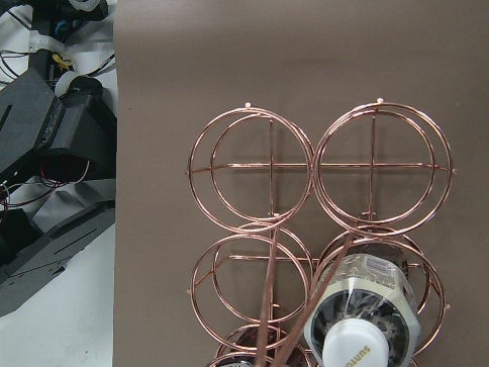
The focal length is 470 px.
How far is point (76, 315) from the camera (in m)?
0.607
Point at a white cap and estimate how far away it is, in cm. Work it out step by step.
Pixel: (357, 347)
Edges: (322, 354), (388, 354)
Apparent size = 388 − 322 = 66 px
Actual size ≈ 3.4 cm
Distance from the camera = focal length × actual size ÷ apparent size = 470 × 3.4 ÷ 66 = 24.2 cm
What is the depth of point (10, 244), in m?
0.566
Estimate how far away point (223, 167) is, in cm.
44.8
